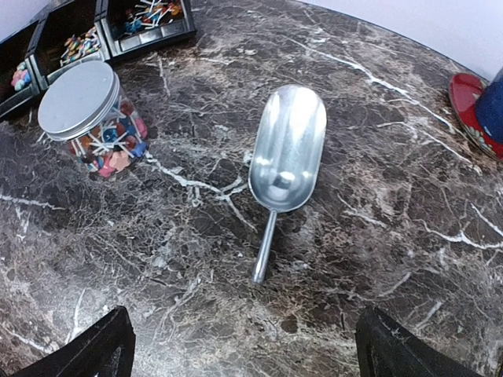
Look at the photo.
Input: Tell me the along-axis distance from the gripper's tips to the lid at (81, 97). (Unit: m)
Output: 0.147
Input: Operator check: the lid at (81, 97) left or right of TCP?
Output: left
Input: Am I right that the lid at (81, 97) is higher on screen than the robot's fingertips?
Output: yes
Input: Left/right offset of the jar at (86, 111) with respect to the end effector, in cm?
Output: left: 12.9
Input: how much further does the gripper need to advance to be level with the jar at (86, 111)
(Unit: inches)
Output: 5.3
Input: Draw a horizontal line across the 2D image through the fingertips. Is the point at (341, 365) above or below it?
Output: below
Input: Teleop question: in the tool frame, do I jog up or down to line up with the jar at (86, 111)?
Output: up
